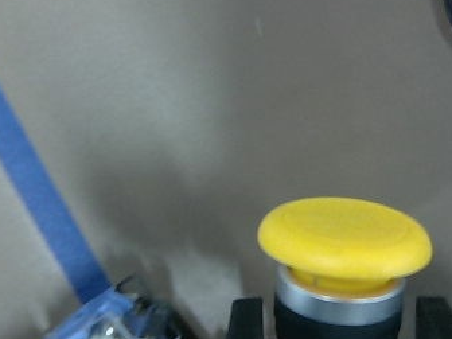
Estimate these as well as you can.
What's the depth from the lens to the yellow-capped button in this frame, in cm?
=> 13.8cm
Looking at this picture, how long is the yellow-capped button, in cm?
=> 3.9cm
